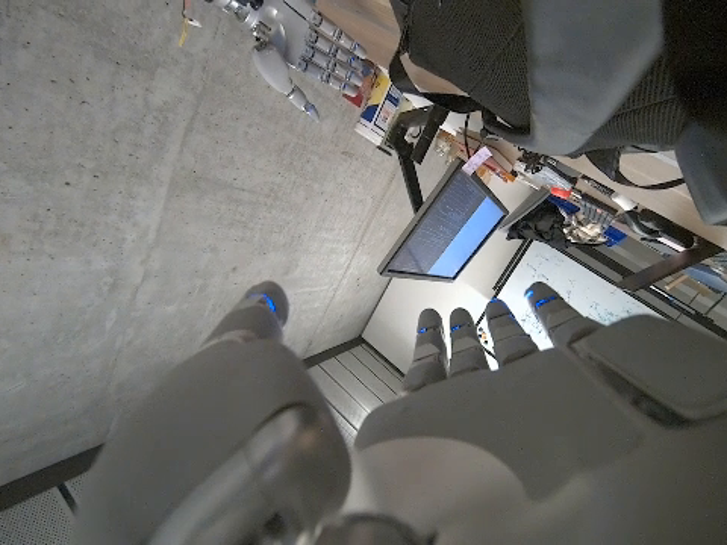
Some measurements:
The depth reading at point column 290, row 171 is one thousand three hundred eighty-seven millimetres.
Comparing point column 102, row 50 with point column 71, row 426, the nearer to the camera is point column 102, row 50.
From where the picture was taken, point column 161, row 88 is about nine hundred twenty-nine millimetres away.
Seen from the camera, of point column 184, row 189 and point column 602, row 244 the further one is point column 602, row 244.
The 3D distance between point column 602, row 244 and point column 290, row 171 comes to one thousand seven hundred forty-nine millimetres.
